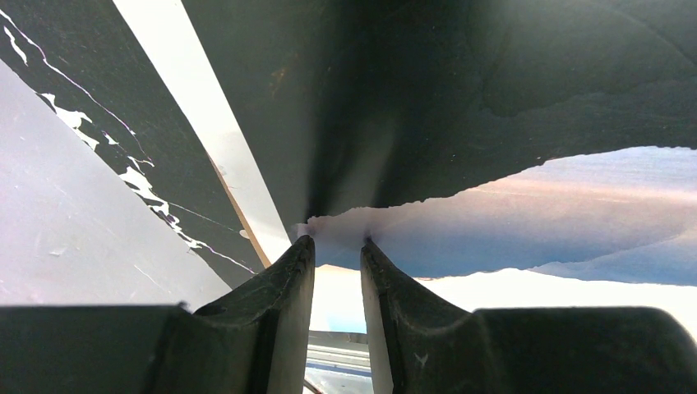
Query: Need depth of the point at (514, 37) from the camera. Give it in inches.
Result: It's roughly 2.9 in from the lens.
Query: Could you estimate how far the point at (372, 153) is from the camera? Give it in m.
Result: Approximately 0.108 m.
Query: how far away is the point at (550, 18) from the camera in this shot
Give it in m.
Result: The point at (550, 18) sits about 0.069 m away.
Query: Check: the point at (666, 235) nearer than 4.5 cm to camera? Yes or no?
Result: No
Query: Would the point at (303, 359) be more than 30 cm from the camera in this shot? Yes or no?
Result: No
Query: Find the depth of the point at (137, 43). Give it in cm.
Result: Depth: 9.4 cm.
